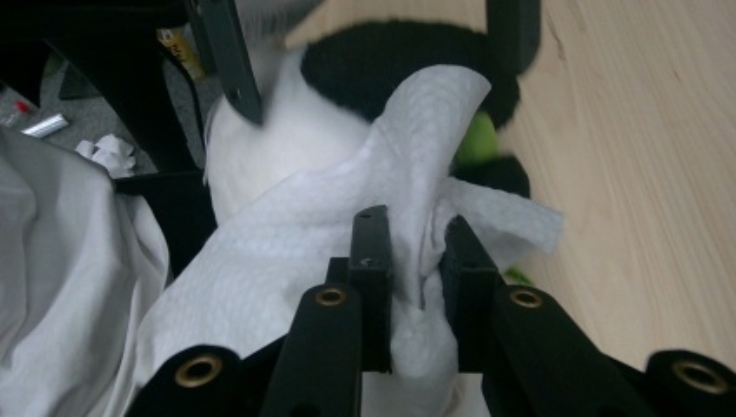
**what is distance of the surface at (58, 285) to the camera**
~10.5 inches.

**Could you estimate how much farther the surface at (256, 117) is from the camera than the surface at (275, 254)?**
~1.0 inches.

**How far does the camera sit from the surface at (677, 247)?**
~9.2 inches.

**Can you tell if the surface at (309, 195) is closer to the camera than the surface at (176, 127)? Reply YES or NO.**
YES.

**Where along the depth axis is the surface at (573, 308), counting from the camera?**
~8.8 inches.

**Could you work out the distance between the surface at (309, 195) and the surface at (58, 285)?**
~10.5 inches.

